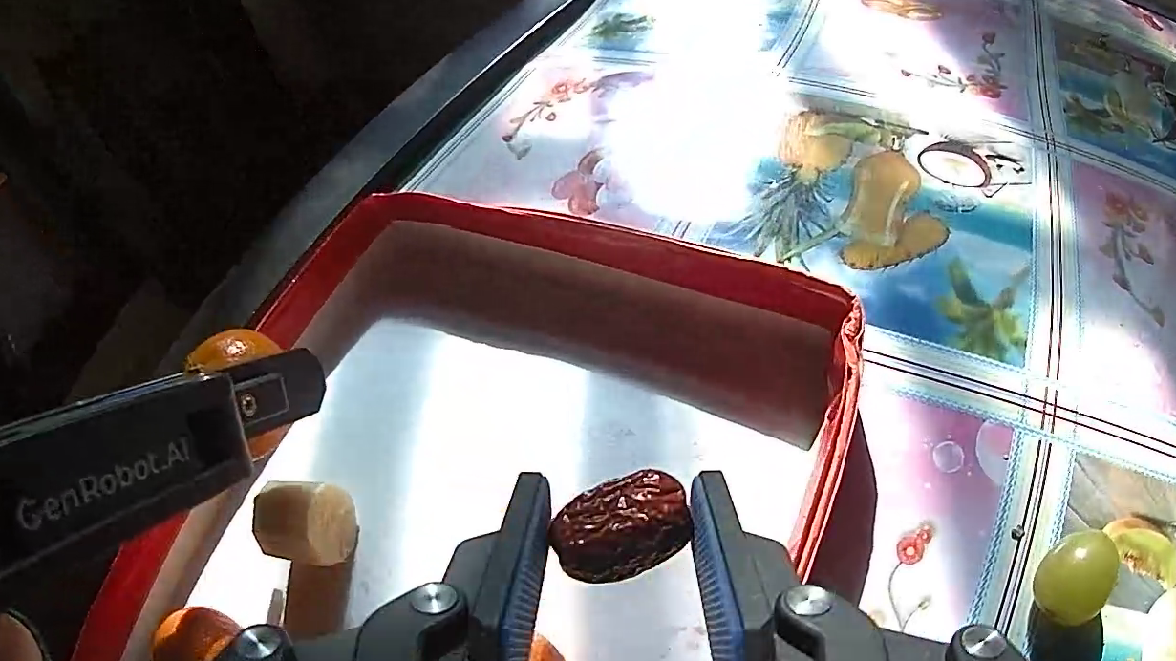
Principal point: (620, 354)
Identify the dark red date and give its position relative to the camera as x, y, z in millimetres, using the axes x right, y down, z forward.
Answer:
(1, 35, 110)
